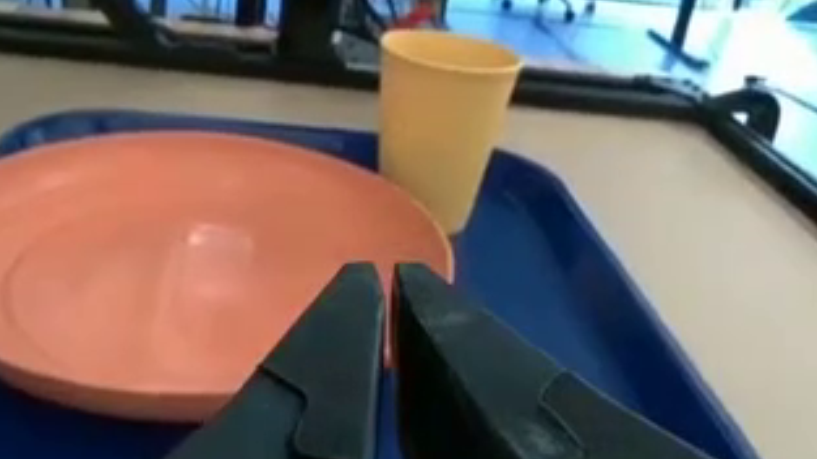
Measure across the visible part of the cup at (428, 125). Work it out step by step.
Physical size ≈ 6.7 cm
Edge pixels: (383, 112), (493, 144)
Size in pixels = √((493 - 383)² + (144 - 112)²) = 115 px
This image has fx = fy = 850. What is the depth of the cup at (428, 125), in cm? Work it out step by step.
Depth = focal length · physical size / size in pixels = 850 · 6.7 / 115 = 49.5 cm
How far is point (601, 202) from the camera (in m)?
0.61
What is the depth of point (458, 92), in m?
0.47
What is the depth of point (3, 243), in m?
0.41
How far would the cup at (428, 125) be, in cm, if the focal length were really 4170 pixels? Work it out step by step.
Depth = focal length · physical size / size in pixels = 4170 · 6.7 / 115 = 242.9 cm
